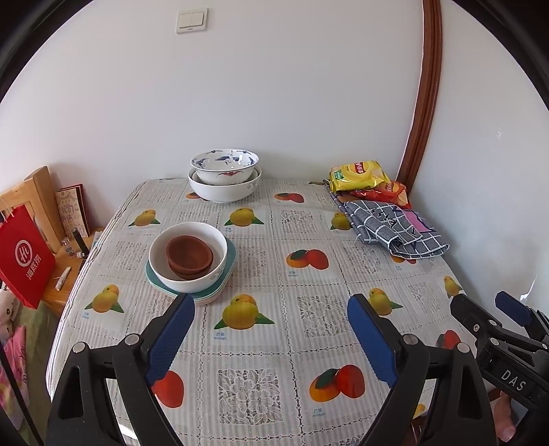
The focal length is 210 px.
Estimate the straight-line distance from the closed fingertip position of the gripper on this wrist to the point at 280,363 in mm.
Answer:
177

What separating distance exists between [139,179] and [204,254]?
506 mm

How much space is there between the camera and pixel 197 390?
204 millimetres

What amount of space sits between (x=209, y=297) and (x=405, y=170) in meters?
0.815

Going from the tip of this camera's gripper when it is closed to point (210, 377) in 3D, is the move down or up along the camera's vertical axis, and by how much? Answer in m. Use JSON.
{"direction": "down", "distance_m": 0.144}

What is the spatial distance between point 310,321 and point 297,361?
0.227 ft

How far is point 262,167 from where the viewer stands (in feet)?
2.147

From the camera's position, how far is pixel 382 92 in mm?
513

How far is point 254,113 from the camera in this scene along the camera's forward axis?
54.4cm

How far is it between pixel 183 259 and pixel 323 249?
0.897ft

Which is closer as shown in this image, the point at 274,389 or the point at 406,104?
the point at 274,389

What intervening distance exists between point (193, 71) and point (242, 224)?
0.475 meters

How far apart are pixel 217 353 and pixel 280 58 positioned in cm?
70.3

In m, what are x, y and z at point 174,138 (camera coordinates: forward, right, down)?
(0.548, -0.299, -0.311)

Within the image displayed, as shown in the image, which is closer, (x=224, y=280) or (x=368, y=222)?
(x=224, y=280)

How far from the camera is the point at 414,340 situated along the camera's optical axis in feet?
0.220

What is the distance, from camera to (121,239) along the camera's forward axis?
1.271 feet

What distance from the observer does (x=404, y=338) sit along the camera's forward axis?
70 millimetres

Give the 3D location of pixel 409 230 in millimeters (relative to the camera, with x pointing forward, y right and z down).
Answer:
(471, 364, -22)

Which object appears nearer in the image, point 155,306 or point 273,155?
point 155,306

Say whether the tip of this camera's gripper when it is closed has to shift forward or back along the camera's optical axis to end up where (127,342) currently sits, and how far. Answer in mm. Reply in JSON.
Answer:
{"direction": "back", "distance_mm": 66}

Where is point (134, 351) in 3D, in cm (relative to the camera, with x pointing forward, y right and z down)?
(6.1, -5.4, 4.4)

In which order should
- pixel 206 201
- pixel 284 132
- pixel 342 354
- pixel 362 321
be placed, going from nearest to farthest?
pixel 362 321, pixel 342 354, pixel 206 201, pixel 284 132

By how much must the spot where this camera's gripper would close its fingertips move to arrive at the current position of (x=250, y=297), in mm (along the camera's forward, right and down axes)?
(198, -33, 59)

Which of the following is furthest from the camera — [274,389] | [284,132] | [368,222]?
[284,132]

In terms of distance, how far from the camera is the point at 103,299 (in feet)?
0.892

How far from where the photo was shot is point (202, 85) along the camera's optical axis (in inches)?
18.28
